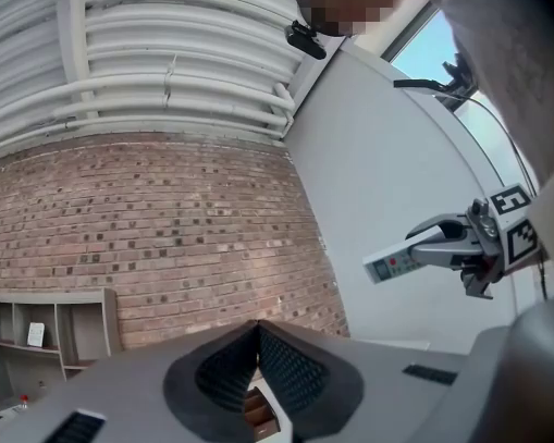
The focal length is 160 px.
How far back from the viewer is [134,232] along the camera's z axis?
0.69 m

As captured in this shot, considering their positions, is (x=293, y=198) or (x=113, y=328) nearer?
(x=113, y=328)

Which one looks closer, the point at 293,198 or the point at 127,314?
the point at 127,314

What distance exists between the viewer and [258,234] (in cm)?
107.1

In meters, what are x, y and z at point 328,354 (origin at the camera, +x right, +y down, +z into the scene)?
(0.025, 0.059, 0.060)

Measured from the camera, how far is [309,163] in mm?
1503

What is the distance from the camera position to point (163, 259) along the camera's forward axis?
2.351 ft

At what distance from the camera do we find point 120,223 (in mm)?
672

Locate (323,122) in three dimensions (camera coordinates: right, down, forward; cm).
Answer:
(42.6, -87.7, 135.9)

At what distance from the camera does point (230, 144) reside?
1379 millimetres

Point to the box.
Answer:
[257, 409]

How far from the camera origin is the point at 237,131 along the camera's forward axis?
4.874 feet

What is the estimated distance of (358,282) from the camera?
1071 millimetres

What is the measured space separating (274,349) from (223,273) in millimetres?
842

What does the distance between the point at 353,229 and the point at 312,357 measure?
120.9cm

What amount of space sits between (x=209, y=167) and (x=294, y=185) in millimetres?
747

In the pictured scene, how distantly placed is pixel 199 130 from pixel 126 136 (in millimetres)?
620
